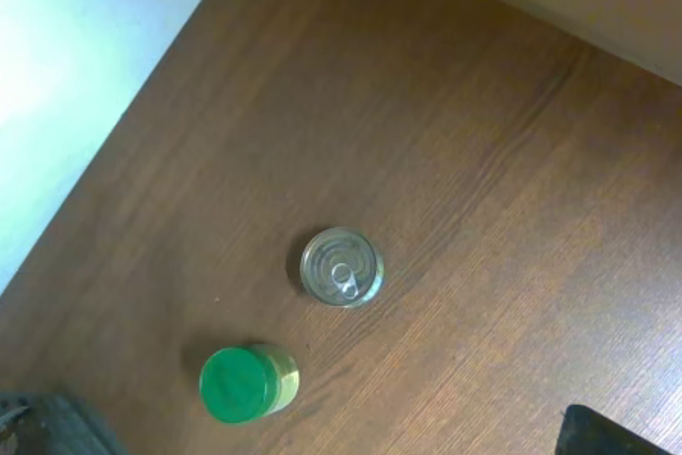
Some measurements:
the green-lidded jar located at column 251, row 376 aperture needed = 2.4 in
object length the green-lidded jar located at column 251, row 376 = 3.7 in
